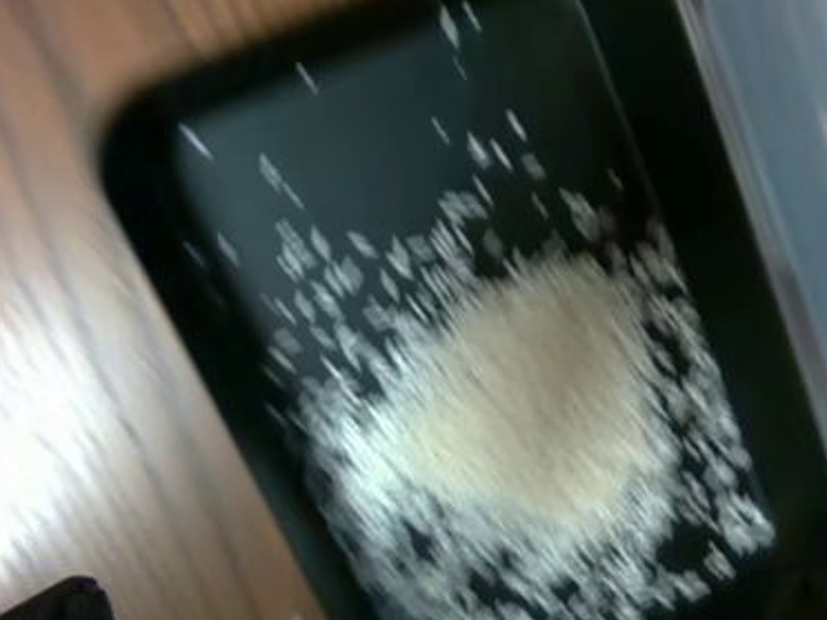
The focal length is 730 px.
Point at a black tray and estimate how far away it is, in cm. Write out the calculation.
Pixel: (605, 54)
Opposite edges: (251, 466), (762, 267)
Span in pixels = sqrt((762 - 251)^2 + (466 - 267)^2) = 548 px
True span: about 19.5 cm
Depth = focal length * true span / span in pixels = 730 * 19.5 / 548 = 26.0 cm
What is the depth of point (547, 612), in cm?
28.9
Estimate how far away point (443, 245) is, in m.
0.26
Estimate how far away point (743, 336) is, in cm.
27.4
